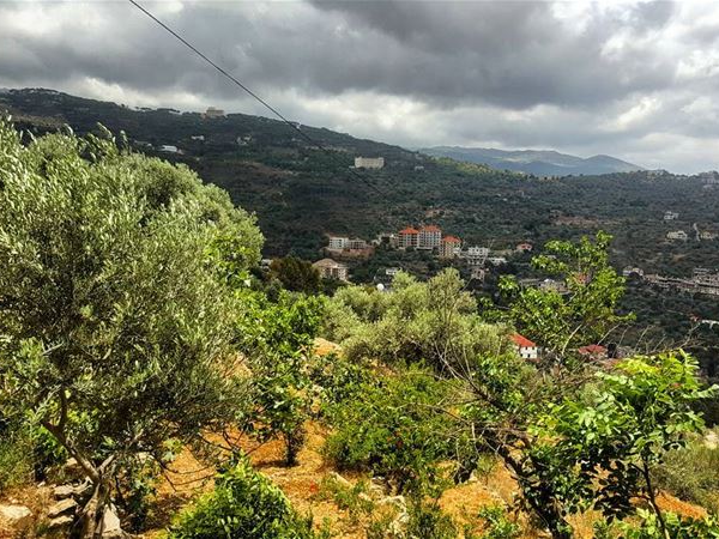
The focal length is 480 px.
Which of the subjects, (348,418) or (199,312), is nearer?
(199,312)

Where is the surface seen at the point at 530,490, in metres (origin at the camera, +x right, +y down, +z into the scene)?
(2.16, 2.78, 5.82)

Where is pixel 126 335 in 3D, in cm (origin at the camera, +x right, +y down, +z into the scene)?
(-275, 79, 599)

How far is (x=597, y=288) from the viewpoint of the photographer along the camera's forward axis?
9675 mm

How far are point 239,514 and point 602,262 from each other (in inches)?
351

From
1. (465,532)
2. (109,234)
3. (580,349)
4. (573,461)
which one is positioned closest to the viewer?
(573,461)

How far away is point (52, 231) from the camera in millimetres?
5832

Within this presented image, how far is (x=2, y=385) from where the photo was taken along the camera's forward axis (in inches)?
220

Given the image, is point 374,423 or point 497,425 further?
point 374,423

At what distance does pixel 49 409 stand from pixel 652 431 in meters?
6.87

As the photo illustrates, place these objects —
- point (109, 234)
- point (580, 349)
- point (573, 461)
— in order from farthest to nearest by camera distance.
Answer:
point (580, 349) → point (109, 234) → point (573, 461)

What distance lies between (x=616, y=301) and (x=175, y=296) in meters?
8.51

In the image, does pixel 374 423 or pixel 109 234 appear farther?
pixel 374 423

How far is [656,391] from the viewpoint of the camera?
3954 millimetres

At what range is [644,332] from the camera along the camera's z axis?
684 centimetres

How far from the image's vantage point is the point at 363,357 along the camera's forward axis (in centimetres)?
2448

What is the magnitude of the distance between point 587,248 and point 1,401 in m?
10.3

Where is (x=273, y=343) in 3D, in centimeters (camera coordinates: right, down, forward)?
(-153, 134, 888)

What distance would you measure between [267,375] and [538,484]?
4.66 meters

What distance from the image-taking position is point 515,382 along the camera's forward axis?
25.7 ft

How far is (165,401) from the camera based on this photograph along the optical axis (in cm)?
630

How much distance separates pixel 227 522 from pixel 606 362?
250 inches

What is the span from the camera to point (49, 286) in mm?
5692
